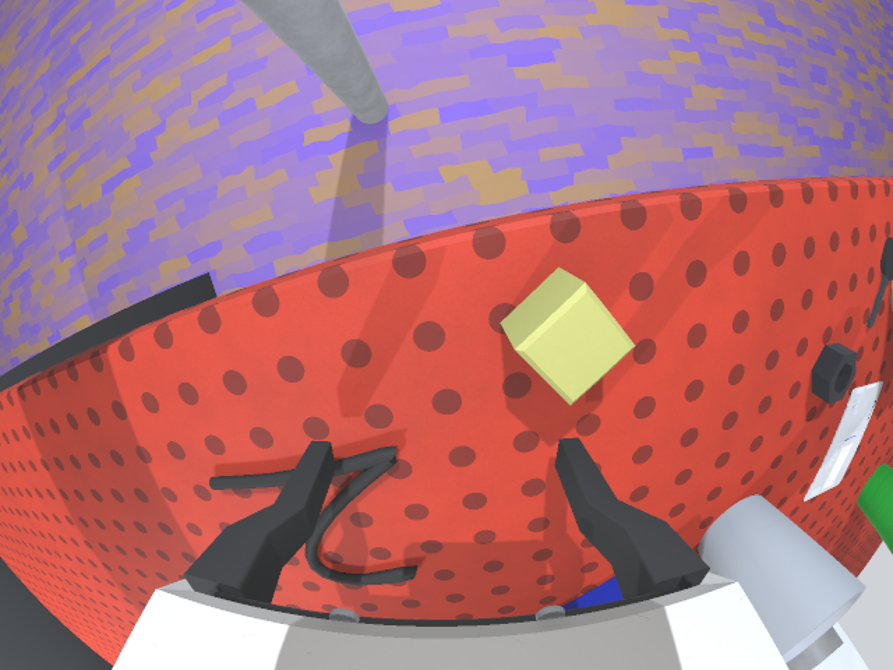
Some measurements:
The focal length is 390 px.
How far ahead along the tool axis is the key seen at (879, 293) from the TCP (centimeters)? 1.5 cm.
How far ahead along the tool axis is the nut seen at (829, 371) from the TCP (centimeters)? 0.6 cm.
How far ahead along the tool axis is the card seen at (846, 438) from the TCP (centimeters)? 1.8 cm.
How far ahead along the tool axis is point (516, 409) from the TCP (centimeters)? 1.2 cm.
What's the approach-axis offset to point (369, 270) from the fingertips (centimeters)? 1.0 cm.
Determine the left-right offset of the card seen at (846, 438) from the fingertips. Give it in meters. Right 0.262 m.
